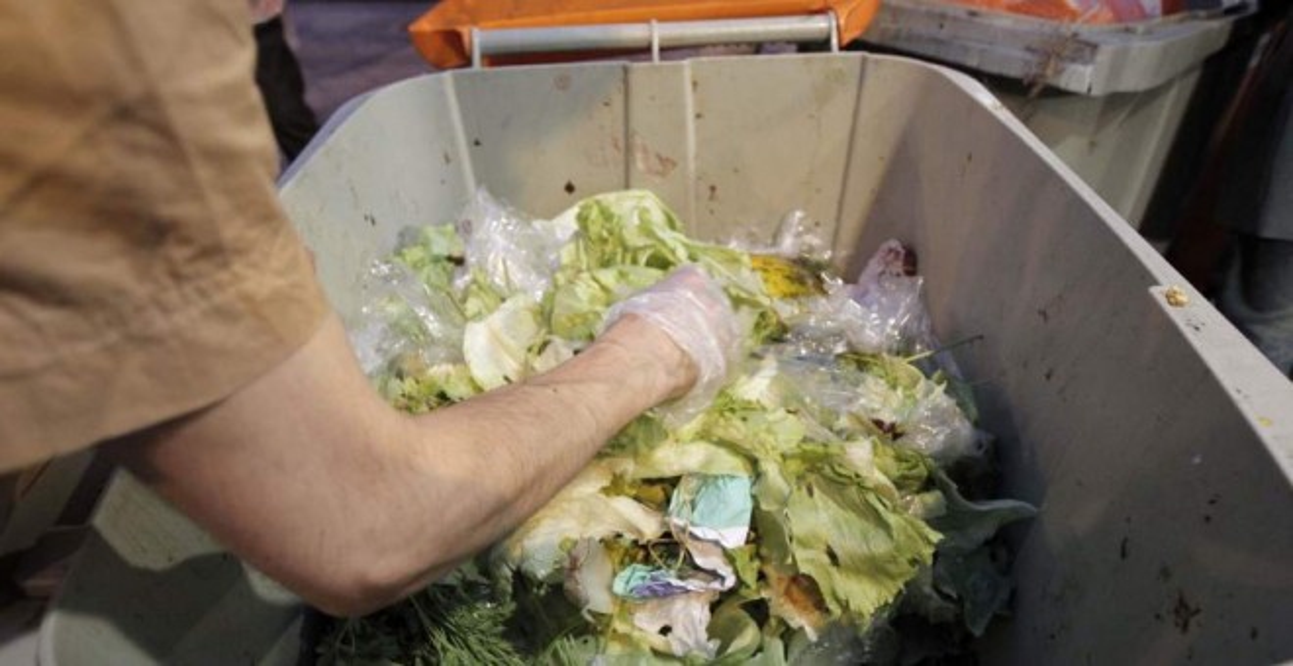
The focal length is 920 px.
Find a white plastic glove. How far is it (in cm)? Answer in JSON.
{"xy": [690, 332], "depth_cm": 71.2}
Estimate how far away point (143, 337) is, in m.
0.394
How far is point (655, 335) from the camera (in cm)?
69.0
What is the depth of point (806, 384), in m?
0.820
